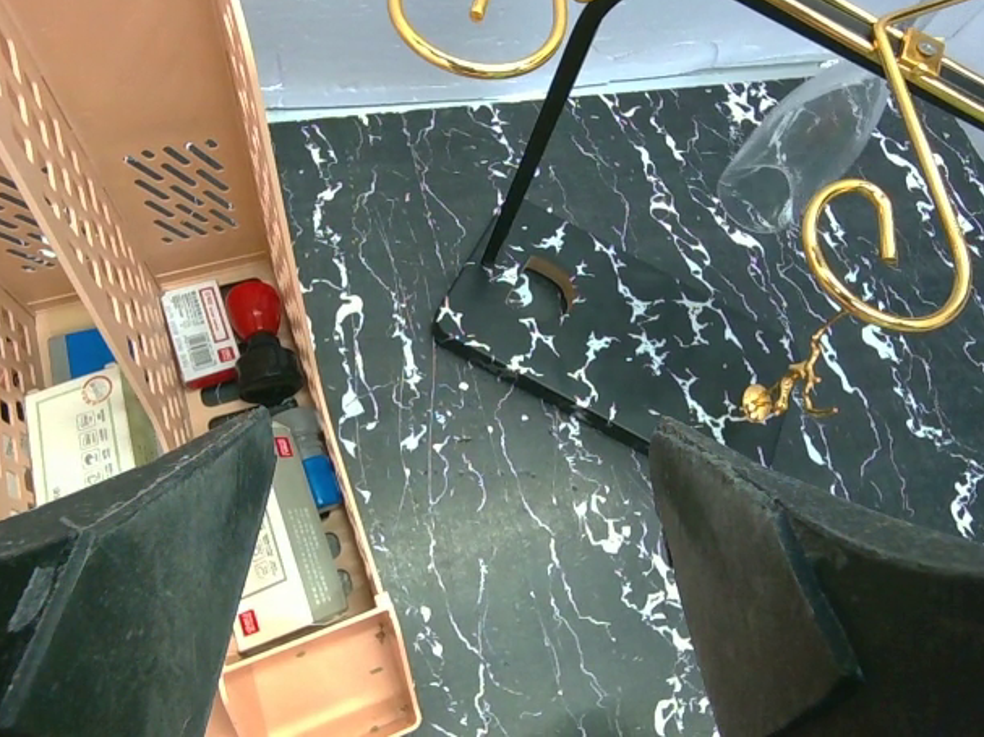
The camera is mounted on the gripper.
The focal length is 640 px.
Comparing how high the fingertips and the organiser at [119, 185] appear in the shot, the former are lower.
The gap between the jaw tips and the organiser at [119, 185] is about 28.8 centimeters.
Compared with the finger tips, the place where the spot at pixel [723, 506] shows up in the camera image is lower.
